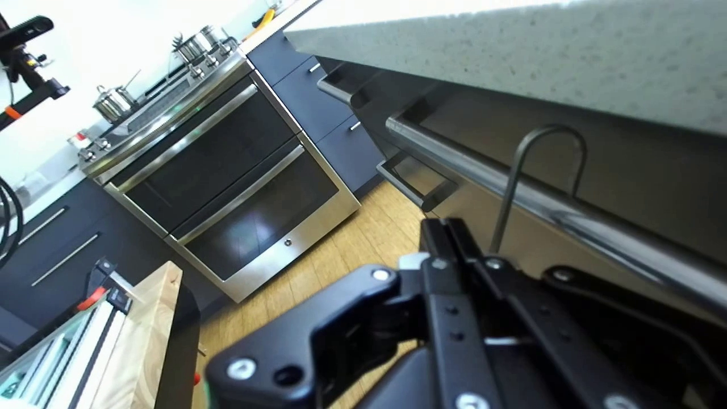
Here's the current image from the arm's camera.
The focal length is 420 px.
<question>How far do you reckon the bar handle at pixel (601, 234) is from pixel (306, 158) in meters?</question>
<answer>1.66 metres.</answer>
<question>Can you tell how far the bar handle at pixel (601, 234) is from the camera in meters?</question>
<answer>0.14 metres.</answer>
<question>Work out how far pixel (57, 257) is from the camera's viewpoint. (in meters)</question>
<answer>1.62 metres.</answer>
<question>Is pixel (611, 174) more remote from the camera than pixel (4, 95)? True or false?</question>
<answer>False.</answer>
